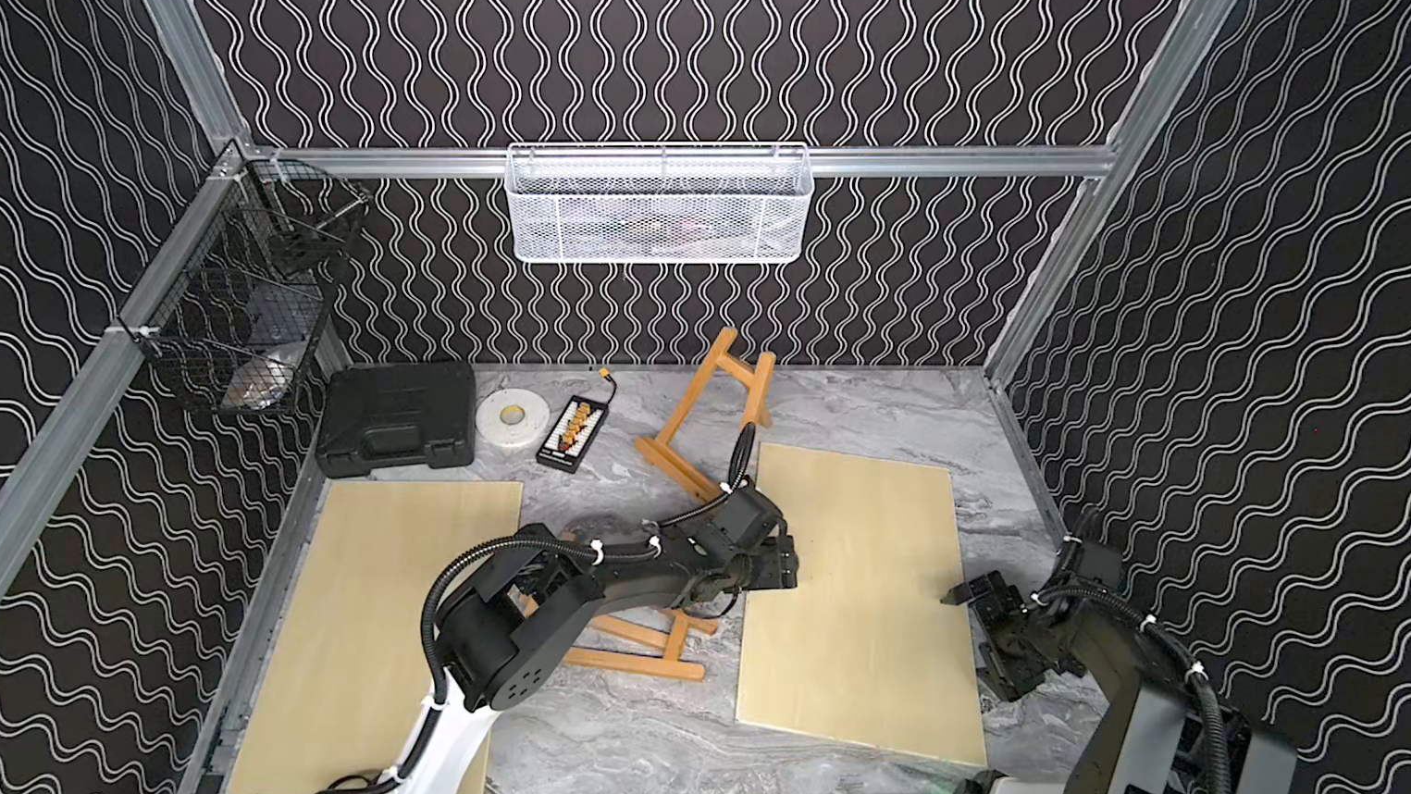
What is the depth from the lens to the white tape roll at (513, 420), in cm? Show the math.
Edge pixels: (476, 420), (550, 420)
Actual span ≈ 12.5 cm
Span in pixels = 550 − 476 = 74 px
Focal length ≈ 690 px
Depth = focal length × actual span / span in pixels = 690 × 12.5 / 74 = 116.6 cm
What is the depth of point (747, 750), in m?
0.834
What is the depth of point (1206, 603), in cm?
79.7
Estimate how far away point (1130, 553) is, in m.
0.930
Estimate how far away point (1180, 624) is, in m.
0.836
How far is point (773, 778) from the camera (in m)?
0.814
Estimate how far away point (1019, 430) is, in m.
1.214
